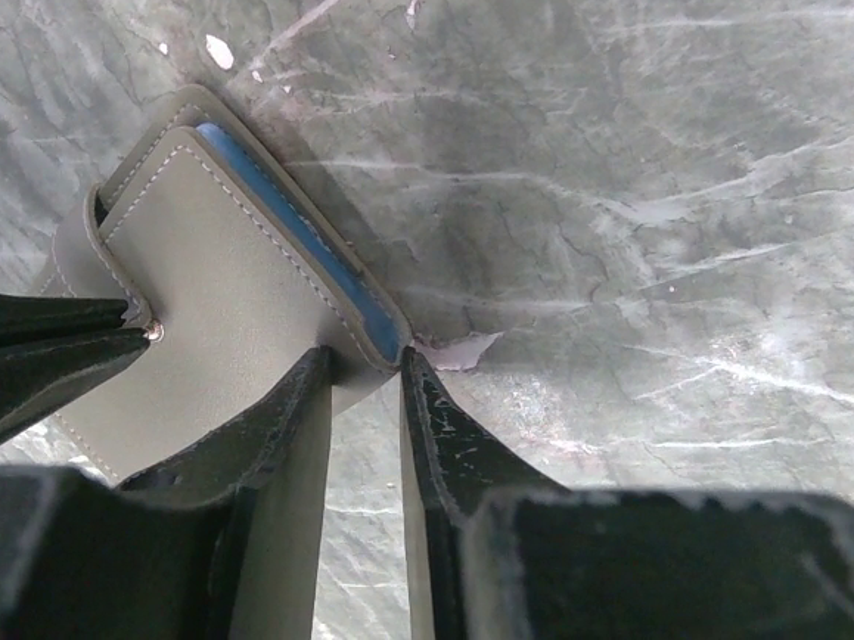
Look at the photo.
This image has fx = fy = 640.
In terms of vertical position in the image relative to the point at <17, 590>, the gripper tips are further up.
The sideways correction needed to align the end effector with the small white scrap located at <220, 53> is 1.3 inches to the left.
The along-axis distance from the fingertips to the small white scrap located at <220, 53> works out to 2.0 inches.
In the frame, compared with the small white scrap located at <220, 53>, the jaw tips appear lower.
